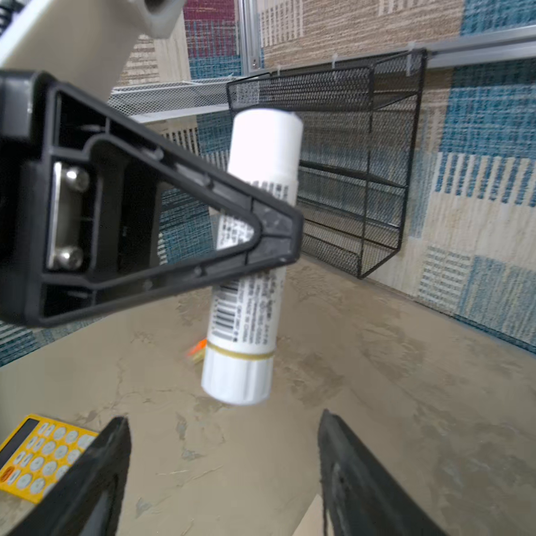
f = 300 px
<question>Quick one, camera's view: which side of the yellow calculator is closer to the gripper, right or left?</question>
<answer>Right</answer>
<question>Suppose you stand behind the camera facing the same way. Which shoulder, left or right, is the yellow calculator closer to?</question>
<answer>Left</answer>
